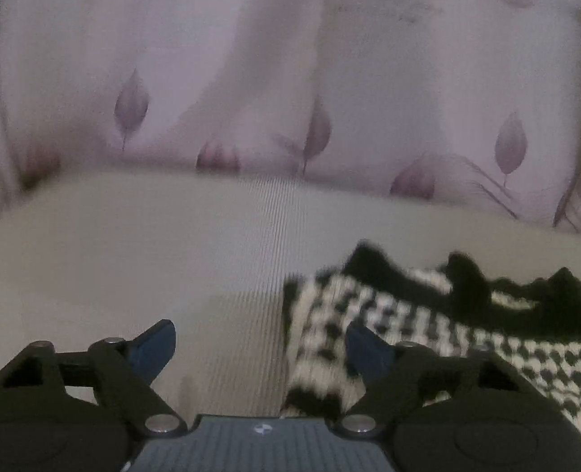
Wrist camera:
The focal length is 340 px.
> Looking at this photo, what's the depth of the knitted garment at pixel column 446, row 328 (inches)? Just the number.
8.5
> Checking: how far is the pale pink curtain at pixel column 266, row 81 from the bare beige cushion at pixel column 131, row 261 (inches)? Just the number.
10.2
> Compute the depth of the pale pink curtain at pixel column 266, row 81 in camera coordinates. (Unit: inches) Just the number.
14.7
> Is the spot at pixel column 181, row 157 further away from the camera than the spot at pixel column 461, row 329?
Yes
